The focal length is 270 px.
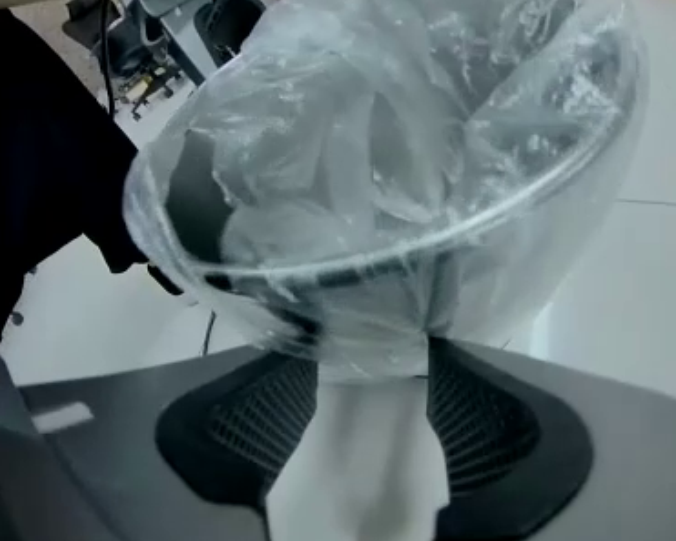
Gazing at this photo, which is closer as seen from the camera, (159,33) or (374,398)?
(159,33)

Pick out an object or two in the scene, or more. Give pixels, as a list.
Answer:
- film [359,350]

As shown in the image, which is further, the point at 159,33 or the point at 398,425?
the point at 398,425

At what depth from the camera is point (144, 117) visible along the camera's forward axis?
1711mm

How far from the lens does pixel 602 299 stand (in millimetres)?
245

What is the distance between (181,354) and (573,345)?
57.3 centimetres

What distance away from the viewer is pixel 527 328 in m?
0.280

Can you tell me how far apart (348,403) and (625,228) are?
1.394 feet

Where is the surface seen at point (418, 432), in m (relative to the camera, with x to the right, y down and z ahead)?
(0.083, 0.184, 0.289)

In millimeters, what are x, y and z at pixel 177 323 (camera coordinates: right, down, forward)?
(-297, 107, 495)

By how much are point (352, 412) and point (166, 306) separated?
41.5 cm

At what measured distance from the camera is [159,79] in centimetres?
170.5

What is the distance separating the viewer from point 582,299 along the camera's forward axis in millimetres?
257

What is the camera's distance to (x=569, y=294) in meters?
0.267

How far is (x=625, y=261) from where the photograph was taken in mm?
239

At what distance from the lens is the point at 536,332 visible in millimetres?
273

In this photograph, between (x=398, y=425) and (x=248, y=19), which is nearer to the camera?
(x=248, y=19)

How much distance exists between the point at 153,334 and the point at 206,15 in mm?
550
